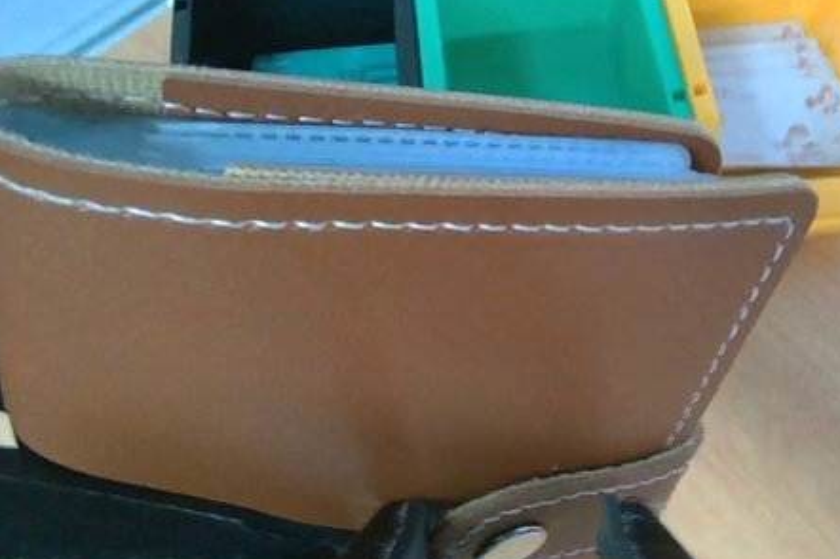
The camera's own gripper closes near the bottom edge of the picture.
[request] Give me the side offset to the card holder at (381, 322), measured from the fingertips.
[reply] 0.5 inches left
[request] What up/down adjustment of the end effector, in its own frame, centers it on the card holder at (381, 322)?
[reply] 1.5 inches up
